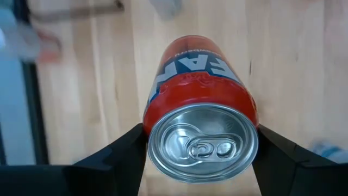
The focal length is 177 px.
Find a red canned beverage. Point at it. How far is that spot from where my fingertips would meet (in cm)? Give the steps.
Where the fingertips would meet: pixel (192, 130), depth ≈ 11.0 cm
Red canned beverage: pixel (200, 103), depth ≈ 7.7 cm
Ahead = object depth - fingertip depth = 7.7 - 11.0 = -3.3 cm
Right of the fingertips ≈ 0.1 cm
Down from the fingertips ≈ -1.7 cm
Straight-line distance = √(ahead² + right² + down²) = √((-3.3)² + 0.1² + (-1.7)²) = 3.7 cm
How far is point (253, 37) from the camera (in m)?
0.349
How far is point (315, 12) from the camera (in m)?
0.332
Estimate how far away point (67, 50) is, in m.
0.398
